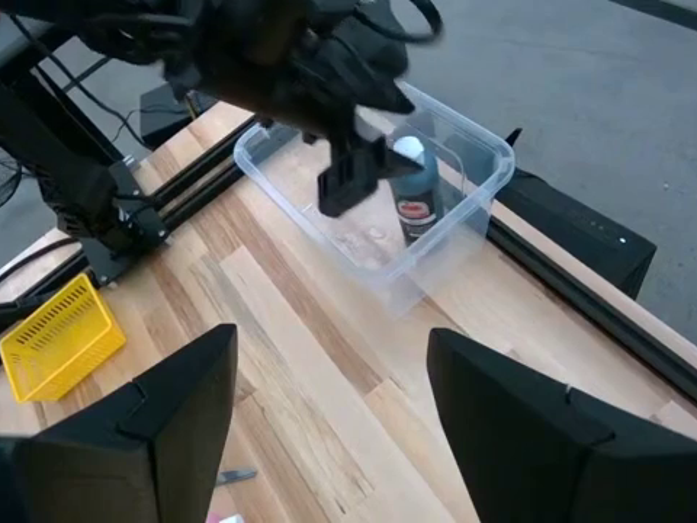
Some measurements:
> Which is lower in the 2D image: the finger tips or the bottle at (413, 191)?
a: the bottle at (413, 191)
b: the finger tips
b
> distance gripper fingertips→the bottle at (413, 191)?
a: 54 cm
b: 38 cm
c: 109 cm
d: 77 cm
b
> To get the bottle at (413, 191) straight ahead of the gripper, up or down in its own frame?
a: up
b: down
b
